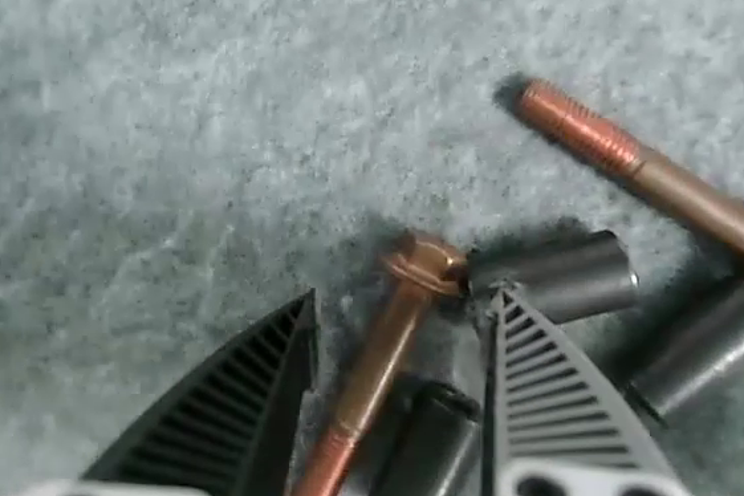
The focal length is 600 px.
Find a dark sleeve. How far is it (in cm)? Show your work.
Location: (422, 464)
Edge pixels: (391, 451), (463, 485)
Span in pixels = sqrt((463 - 391)**2 + (485 - 451)**2) = 80 px
Real span ~ 1.5 cm
Depth = focal length * real span / span in pixels = 600 * 1.5 / 80 = 11.2 cm
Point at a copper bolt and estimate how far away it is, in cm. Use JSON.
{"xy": [386, 350], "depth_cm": 11.8}
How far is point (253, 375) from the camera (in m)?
0.10
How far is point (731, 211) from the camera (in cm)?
11.2
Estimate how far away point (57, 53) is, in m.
0.12
